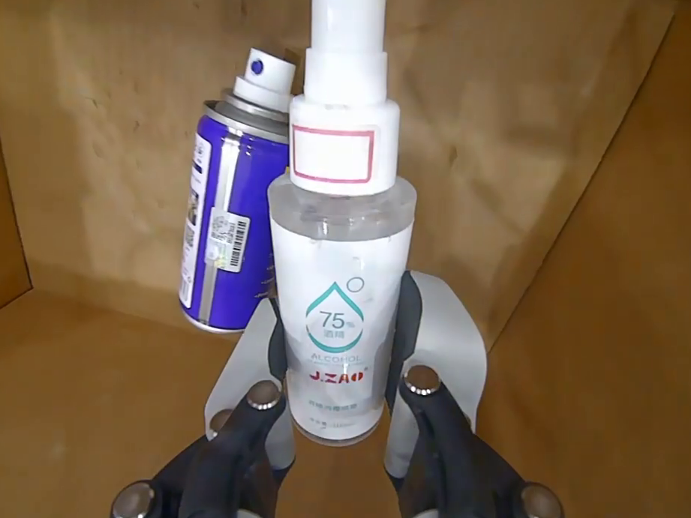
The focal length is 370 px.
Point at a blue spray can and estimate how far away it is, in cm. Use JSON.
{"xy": [242, 130], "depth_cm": 13.3}
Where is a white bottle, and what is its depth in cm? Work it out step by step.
Position in the image: (343, 210)
Opposite edges: (270, 209), (416, 196)
Apparent size = sqrt((416 - 270)**2 + (209 - 196)**2) = 147 px
Real size ~ 3.7 cm
Distance from the camera = focal length * real size / apparent size = 370 * 3.7 / 147 = 9.3 cm
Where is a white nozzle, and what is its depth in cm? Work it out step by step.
Position in the image: (265, 83)
Opposite edges: (257, 104), (277, 58)
Apparent size = sqrt((277 - 257)**2 + (104 - 58)**2) = 50 px
Real size ~ 1.9 cm
Distance from the camera = focal length * real size / apparent size = 370 * 1.9 / 50 = 14.1 cm
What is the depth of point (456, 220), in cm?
18.0
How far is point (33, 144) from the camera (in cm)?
17.8
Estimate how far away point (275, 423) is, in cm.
8.1
